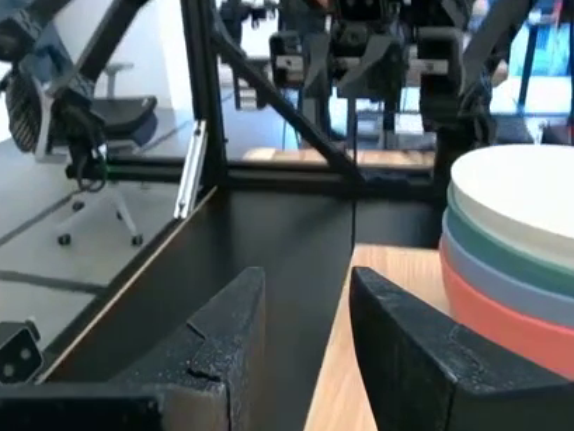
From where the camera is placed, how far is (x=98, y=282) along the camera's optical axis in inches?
76.59

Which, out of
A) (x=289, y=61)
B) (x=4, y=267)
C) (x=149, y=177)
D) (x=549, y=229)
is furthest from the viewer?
(x=4, y=267)

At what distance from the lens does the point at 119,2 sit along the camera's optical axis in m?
0.753

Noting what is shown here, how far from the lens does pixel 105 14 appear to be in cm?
76.5

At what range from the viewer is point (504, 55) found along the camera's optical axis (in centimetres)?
60.0

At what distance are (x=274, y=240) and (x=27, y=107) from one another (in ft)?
6.917

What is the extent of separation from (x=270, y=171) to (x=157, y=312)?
34.2 centimetres

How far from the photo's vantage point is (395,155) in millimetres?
808

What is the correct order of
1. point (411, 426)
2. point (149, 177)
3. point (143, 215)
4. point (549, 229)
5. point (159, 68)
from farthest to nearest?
1. point (159, 68)
2. point (143, 215)
3. point (149, 177)
4. point (549, 229)
5. point (411, 426)

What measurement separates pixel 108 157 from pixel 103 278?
4.320 ft

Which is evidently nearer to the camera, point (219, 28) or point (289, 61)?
point (289, 61)

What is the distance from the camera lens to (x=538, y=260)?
0.756 ft

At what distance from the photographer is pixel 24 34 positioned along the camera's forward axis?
2.209ft

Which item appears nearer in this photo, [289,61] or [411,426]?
[411,426]

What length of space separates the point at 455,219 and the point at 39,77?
223.6 centimetres

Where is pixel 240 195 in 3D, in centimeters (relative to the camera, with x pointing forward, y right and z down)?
(70.3, -7.2, -3.0)

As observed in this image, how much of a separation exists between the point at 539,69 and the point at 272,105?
3767 millimetres

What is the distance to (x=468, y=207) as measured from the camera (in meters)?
0.263

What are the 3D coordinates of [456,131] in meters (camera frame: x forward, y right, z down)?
(0.623, 0.228, -0.113)

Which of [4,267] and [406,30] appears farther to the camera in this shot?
[4,267]

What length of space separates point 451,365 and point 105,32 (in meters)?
0.842

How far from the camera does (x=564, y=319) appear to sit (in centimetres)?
23.6

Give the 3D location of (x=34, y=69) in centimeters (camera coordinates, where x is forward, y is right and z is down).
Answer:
(201.9, -114.1, -66.0)
